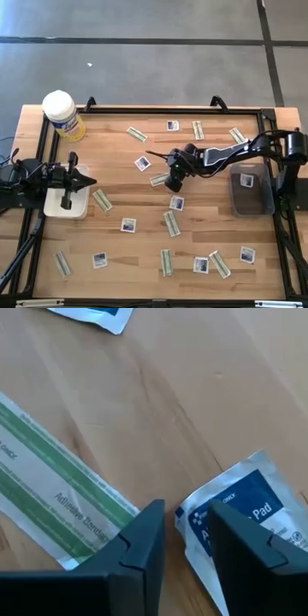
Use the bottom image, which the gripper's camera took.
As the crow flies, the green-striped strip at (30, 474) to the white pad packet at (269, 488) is 100 mm.
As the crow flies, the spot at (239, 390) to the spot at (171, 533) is 71 mm.
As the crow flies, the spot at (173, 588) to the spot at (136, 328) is 115 mm.
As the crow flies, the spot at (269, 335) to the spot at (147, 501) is 99 mm.
